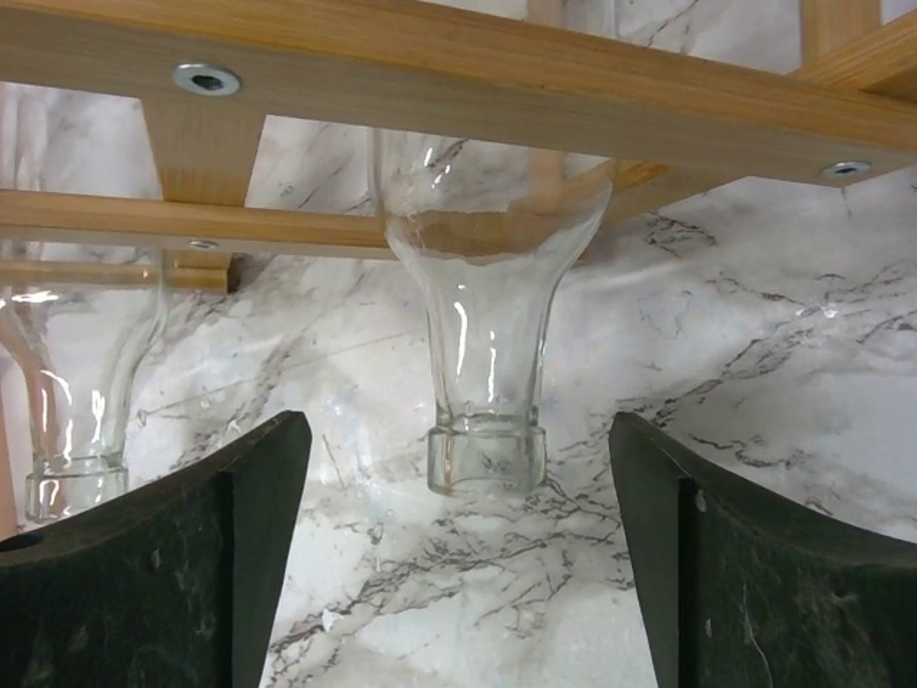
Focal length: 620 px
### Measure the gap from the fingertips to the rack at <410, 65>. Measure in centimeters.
9.2 cm.

